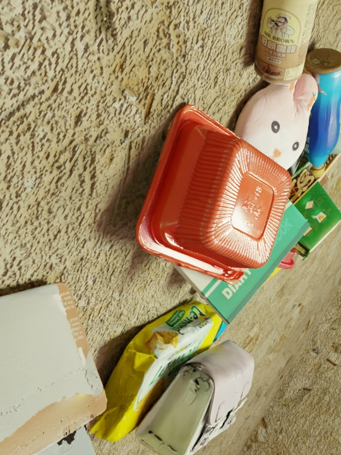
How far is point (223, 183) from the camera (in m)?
0.599
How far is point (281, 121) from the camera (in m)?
0.737
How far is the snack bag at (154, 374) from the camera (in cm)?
85.8
